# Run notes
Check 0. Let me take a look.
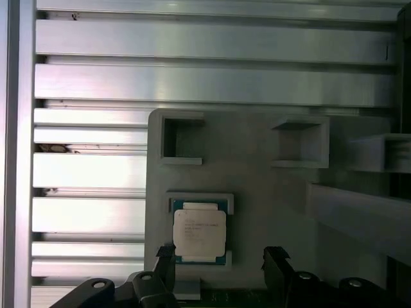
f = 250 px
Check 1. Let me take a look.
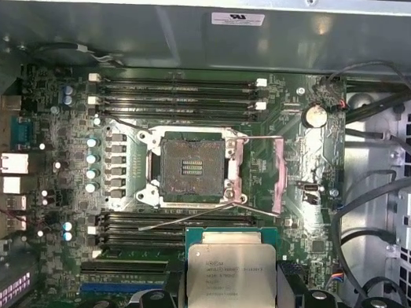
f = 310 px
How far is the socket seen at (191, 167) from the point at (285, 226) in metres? 0.106 metres.
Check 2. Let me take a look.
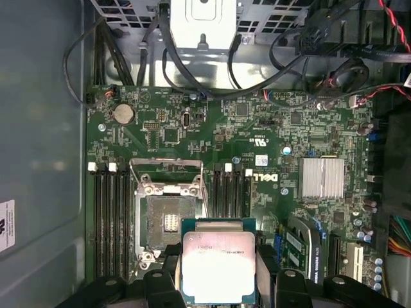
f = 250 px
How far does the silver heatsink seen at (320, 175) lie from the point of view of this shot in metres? 0.266 metres.
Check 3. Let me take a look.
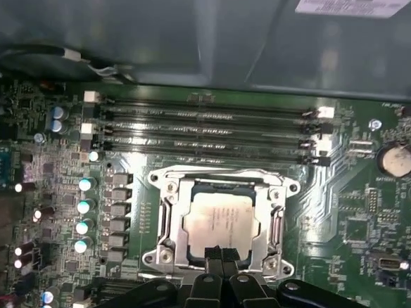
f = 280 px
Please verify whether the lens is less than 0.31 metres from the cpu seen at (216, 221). Yes.
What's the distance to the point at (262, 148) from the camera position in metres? 0.190 metres.
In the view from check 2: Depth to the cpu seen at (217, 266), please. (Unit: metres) 0.145 metres.
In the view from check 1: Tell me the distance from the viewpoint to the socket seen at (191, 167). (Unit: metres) 0.290 metres.
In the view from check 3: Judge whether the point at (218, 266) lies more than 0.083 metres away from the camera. Yes.
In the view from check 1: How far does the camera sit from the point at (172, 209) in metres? 0.293 metres.
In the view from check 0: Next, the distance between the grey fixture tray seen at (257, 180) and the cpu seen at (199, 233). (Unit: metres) 0.067 metres.
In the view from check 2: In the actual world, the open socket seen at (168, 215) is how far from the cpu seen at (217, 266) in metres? 0.133 metres.
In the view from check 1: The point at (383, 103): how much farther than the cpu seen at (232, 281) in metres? 0.152 metres.
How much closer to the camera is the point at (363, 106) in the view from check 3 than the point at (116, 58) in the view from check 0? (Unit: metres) 0.036 metres.
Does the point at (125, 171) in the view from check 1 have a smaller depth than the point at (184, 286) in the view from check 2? No.
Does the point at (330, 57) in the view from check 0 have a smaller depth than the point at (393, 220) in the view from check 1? Yes.
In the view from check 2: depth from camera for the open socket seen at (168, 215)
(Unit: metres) 0.270 metres.
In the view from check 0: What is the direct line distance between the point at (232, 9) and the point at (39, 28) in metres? 0.173 metres.
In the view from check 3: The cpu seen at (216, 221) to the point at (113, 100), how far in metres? 0.108 metres.
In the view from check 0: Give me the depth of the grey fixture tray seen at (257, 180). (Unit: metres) 0.222 metres.
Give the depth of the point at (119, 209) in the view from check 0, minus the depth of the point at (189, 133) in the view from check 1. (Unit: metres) -0.064 metres.
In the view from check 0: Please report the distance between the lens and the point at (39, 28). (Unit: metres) 0.223 metres.
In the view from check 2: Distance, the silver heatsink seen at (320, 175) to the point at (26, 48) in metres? 0.278 metres.
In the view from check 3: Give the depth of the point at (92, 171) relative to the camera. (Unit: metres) 0.194 metres.
